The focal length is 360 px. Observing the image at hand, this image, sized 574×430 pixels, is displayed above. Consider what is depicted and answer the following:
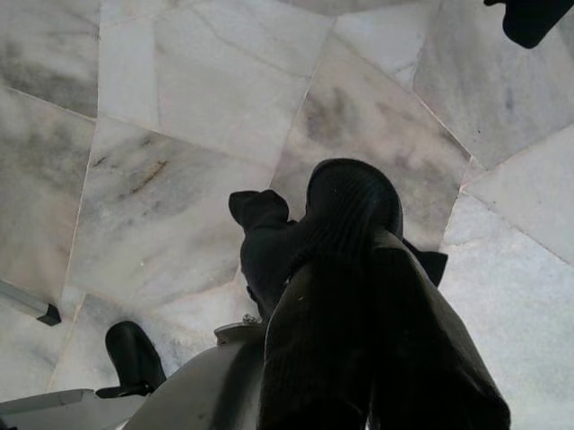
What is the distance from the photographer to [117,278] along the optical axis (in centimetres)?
63.5

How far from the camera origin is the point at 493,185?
63.4 centimetres

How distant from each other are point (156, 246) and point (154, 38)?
0.389 m

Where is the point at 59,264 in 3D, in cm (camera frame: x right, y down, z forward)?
(-40.4, 9.6, 64.2)

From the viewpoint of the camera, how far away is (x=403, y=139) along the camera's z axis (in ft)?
2.115

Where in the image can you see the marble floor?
[178,133]

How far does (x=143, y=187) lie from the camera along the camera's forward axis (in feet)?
2.136

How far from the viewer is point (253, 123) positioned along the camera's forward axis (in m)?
0.655

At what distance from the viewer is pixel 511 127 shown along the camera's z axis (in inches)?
25.29

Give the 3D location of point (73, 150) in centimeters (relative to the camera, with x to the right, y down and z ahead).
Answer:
(-39.3, -11.2, 66.6)

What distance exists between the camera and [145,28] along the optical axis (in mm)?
685

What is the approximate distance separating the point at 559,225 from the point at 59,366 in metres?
0.893

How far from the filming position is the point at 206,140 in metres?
0.655

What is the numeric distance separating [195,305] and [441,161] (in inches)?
19.54

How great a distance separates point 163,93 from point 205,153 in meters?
0.141
